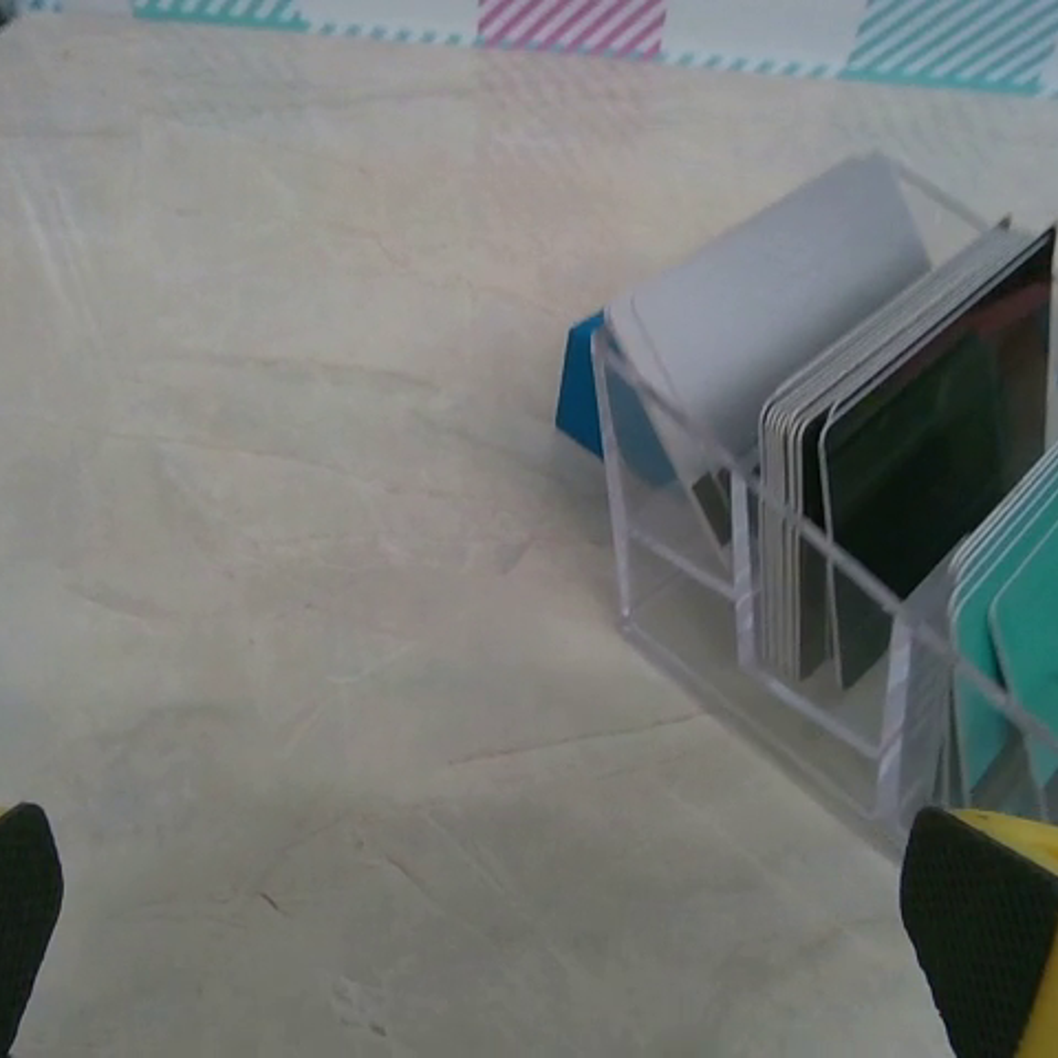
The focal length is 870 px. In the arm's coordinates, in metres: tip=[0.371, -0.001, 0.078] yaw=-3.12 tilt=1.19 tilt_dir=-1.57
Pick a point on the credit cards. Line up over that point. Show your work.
Credit cards: at (937, 463)
Where the gripper would land: (459, 1010)
Error right in the image ≈ 0.085 m
Error up in the image ≈ 0.077 m
Image right, in the arm's axes = (cos(yaw), sin(yaw)) = (cos(-3.12), sin(-3.12)) = (-1.000, -0.022)
Image up, in the arm's axes = (-sin(yaw), cos(yaw)) = (0.022, -1.000)
Move = error right · image right + error up · image up = 0.085 · (-1.000, -0.022) + 0.077 · (0.022, -1.000) = (-0.083, -0.079) m
New position = tip + move = (0.371, -0.001) + (-0.083, -0.079) = (0.288, -0.080) m
Length of the move = √((-0.083)² + (-0.079)²) = 0.115 m
Lined up to begin with (within 0.02 m)? 0.115 ≥ 0.02, so no
